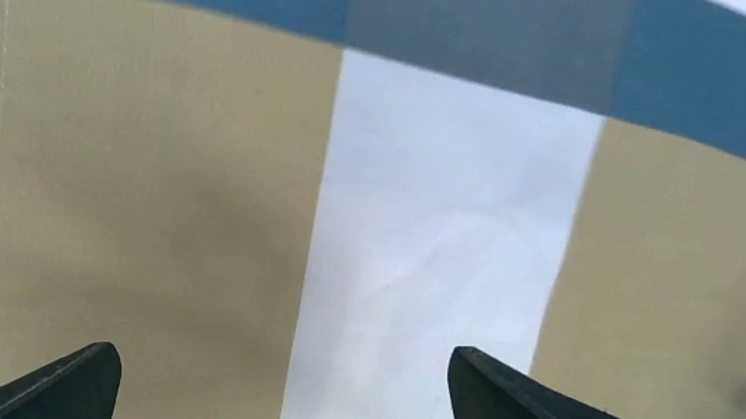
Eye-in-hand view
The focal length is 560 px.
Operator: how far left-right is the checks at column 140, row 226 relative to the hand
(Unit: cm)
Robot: Left 6.3 cm.
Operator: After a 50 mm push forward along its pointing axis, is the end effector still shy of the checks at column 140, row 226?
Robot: Yep.
